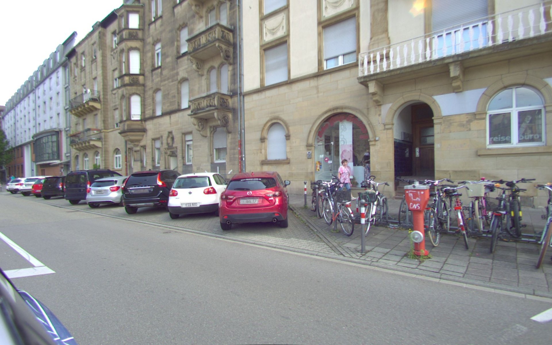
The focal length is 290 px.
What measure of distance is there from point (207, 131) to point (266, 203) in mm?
12118

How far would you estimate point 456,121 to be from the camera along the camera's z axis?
936 cm

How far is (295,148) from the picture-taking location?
1356 centimetres

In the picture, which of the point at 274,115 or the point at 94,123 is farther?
the point at 94,123

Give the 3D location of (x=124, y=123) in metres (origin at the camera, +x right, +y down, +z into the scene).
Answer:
(-11.89, -3.75, 23.19)

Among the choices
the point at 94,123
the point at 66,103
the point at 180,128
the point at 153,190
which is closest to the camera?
the point at 153,190

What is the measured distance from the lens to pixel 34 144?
160ft

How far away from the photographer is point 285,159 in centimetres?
1424

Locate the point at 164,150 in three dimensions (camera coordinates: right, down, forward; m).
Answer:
(-7.97, -1.51, 21.25)

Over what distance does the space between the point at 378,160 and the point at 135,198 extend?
9.26 m

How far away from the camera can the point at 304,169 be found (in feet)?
43.5

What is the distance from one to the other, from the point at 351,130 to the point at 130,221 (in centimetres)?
927

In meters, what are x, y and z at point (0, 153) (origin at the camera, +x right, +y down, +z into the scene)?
(-48.38, -3.12, 51.22)

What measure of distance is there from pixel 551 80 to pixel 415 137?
5094 millimetres

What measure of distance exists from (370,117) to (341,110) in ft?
4.30

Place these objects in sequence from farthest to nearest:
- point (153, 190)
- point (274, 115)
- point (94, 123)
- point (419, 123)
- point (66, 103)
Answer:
1. point (66, 103)
2. point (94, 123)
3. point (274, 115)
4. point (419, 123)
5. point (153, 190)

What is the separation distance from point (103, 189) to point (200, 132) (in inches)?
250

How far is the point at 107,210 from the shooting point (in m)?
13.2

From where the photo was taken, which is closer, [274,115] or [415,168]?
[415,168]

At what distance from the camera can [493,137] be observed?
29.6ft

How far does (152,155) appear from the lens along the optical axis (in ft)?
74.1

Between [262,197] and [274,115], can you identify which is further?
[274,115]

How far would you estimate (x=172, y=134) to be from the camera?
20456mm
